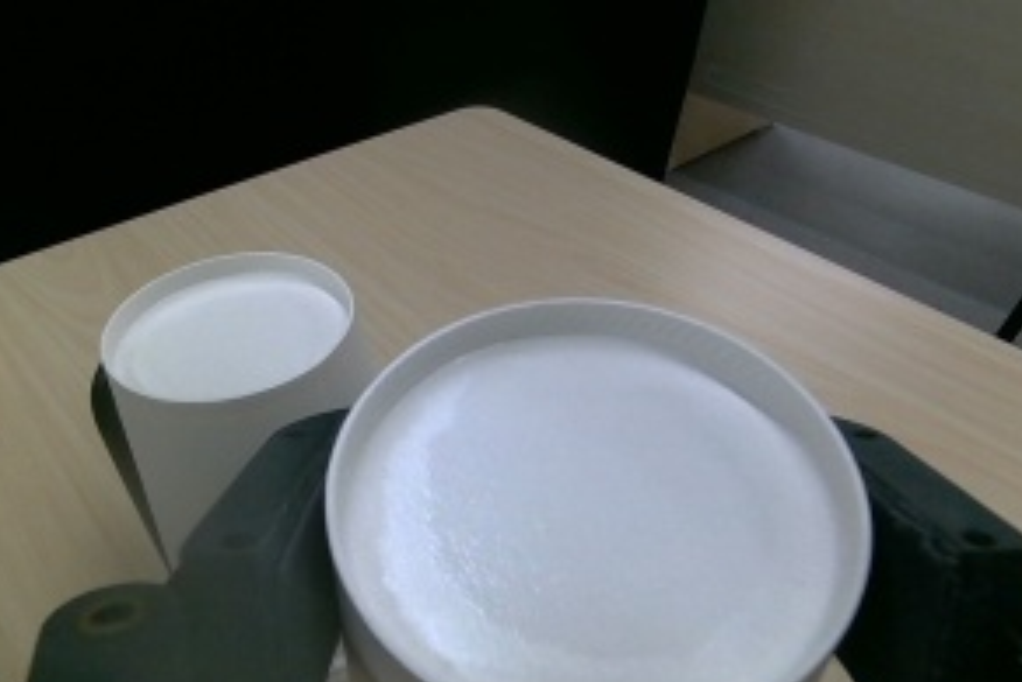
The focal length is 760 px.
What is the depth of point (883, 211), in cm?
181.9
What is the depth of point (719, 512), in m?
0.082
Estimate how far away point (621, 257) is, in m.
0.464
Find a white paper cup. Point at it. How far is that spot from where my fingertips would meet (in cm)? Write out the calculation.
Where the fingertips would meet: pixel (566, 463), depth ≈ 11.2 cm
White paper cup: pixel (232, 344), depth ≈ 16.1 cm
Forward = object depth - fingertip depth = 16.1 - 11.2 = 4.9 cm
Right of the fingertips ≈ -6.7 cm
Down from the fingertips ≈ -2.2 cm
Distance = √(forward² + right² + down²) = √(4.9² + (-6.7)² + (-2.2)²) = 8.6 cm
